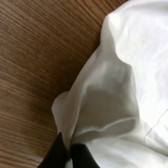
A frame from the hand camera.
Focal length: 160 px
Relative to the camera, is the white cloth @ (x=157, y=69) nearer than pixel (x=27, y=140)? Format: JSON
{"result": false}
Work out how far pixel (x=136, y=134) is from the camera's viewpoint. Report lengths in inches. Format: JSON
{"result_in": 6.7}
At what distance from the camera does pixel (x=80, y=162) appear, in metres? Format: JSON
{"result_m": 0.060}
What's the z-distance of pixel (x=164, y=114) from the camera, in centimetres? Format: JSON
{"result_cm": 17.8}
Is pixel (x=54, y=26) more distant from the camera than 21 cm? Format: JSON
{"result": false}
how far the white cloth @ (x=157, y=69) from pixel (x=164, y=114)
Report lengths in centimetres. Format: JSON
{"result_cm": 5.5}
